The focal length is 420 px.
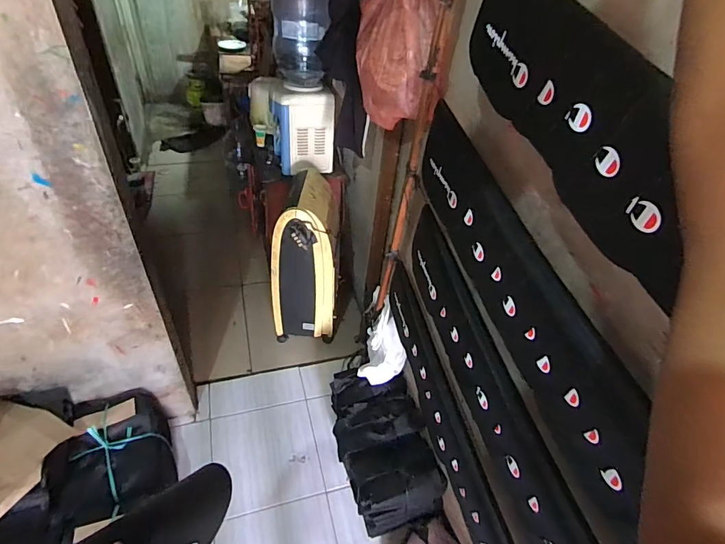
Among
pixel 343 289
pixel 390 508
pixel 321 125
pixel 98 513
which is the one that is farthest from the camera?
pixel 343 289

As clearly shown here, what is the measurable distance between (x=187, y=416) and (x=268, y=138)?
133.4cm

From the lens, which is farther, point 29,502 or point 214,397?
point 214,397

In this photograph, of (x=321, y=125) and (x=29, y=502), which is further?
(x=321, y=125)

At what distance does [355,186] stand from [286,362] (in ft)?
2.944

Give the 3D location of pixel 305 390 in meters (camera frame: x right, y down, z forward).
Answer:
(-0.245, 0.512, 1.806)

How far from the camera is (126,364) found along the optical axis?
1.382 m

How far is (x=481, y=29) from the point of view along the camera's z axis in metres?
0.725

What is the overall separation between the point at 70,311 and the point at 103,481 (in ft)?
1.669

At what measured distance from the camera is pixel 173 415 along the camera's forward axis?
1579 mm

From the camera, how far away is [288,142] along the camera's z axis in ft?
5.999

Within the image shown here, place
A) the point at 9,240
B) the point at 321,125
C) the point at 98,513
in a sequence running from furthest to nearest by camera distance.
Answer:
the point at 321,125, the point at 98,513, the point at 9,240

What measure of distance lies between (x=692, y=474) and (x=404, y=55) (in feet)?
3.539

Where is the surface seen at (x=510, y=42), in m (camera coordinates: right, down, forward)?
(0.233, -0.361, 0.656)

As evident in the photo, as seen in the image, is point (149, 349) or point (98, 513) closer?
point (98, 513)

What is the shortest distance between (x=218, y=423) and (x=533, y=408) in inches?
50.44

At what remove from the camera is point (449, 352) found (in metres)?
1.009

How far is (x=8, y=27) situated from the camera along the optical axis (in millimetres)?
776

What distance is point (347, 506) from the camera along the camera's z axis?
4.715 feet

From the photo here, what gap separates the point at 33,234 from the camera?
1046mm

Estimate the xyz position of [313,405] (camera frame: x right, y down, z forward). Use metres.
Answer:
(-0.204, 0.556, 1.739)

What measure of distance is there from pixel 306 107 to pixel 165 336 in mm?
1061

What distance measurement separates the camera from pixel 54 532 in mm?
1131
